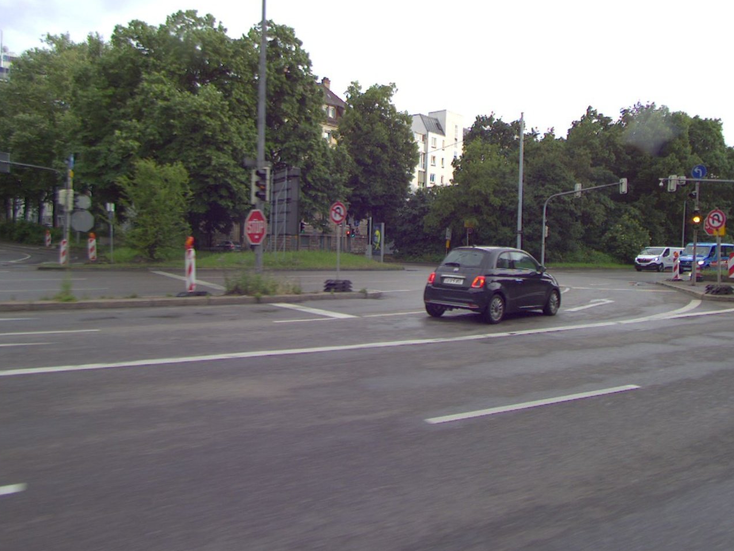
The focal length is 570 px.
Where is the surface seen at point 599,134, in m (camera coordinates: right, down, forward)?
(24.10, -14.07, 58.86)

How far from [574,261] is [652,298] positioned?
3414cm

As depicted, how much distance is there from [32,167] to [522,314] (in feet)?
184

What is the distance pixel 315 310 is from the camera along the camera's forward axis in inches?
452

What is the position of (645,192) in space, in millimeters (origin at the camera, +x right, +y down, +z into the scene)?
(27247, -7813, 55874)

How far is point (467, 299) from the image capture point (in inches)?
418

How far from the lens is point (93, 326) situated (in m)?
8.46

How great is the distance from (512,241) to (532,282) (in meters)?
36.4

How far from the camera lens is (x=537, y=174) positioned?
50.0 m

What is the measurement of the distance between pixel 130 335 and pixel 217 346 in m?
1.32

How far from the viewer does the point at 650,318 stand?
11.8m

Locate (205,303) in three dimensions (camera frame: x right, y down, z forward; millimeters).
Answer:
(-3451, 572, 12040)

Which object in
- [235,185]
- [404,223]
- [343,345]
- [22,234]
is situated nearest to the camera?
[343,345]

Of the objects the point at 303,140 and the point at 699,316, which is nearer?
the point at 699,316

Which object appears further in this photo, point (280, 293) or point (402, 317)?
point (280, 293)

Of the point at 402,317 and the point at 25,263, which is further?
the point at 25,263

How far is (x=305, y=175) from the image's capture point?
41.3 m

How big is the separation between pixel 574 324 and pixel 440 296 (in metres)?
2.45

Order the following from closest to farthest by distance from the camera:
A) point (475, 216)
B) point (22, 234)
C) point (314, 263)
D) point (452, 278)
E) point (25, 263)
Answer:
point (452, 278) < point (25, 263) < point (314, 263) < point (475, 216) < point (22, 234)

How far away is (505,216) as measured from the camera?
1874 inches

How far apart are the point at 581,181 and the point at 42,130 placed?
51459 mm

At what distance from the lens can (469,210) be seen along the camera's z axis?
50920 millimetres

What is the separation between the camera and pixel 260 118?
1482cm
